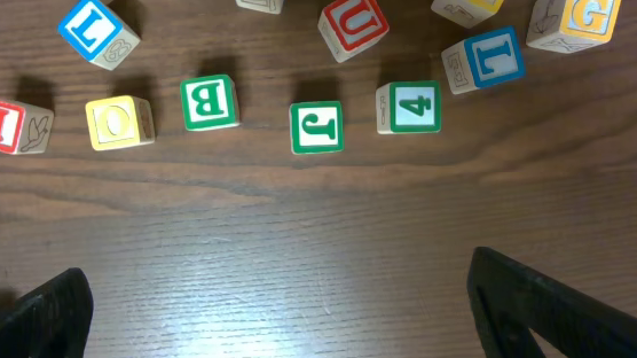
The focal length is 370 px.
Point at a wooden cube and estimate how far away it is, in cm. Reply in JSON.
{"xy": [13, 124], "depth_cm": 22.5}
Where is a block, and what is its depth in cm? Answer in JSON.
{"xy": [575, 13], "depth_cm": 21.3}
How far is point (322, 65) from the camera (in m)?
0.248
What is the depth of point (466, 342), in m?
0.253
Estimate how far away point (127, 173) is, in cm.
25.5
